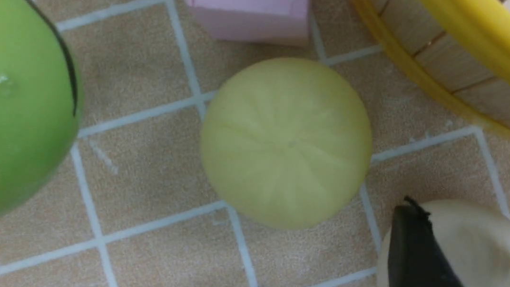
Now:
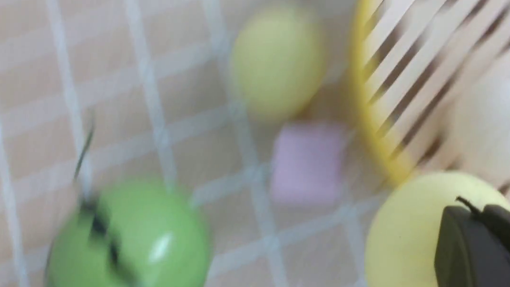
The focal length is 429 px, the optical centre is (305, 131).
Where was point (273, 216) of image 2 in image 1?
[201, 73]
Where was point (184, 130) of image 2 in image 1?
out of view
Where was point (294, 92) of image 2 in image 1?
out of view
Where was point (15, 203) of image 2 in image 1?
out of view
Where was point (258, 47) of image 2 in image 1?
out of view
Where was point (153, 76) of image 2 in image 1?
out of view
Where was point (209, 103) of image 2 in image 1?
out of view
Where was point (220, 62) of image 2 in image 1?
out of view
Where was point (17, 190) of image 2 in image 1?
out of view
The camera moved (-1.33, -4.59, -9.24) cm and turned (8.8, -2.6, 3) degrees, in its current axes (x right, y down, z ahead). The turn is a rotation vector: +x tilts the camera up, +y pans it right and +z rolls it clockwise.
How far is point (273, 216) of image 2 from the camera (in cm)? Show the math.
Same point in image 1: (201, 73)
Lens distortion: small
With the camera's turn undone = (201, 73) rotated by (-8.8, 2.6, -3) degrees = (221, 144)
Disparity in y = 144 - 216 = -72 px
Pixels from centre = 144 - 131 = 13 px
Depth = (focal length * move down - pixels from centre * move ahead) / disparity = (429 * (-4.59) - 13 * (-9.24)) / (-72) = (-1969.11 - (-120.12)) / (-72) = -1848.99 / (-72) = 25.7 cm
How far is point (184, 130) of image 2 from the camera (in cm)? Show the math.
Same point in image 1: out of view, so can't triangulate
Estimated depth: about 26.7 cm
